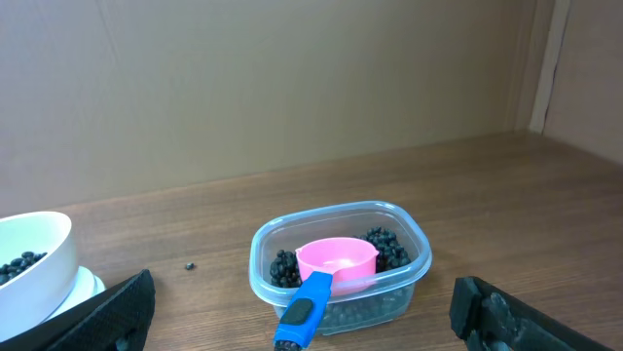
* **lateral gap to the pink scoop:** 1.1 in to the right
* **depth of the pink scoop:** 12.4 in
